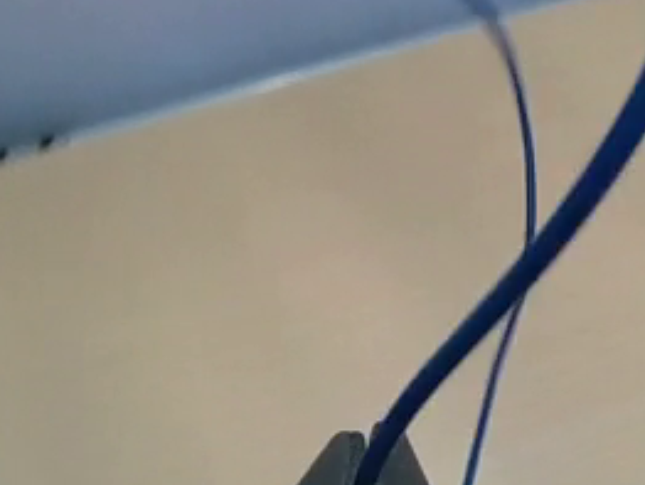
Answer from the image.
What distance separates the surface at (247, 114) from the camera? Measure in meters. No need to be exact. 0.61
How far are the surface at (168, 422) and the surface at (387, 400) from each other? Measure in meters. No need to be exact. 0.10
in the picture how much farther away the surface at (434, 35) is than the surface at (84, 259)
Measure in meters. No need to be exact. 0.10
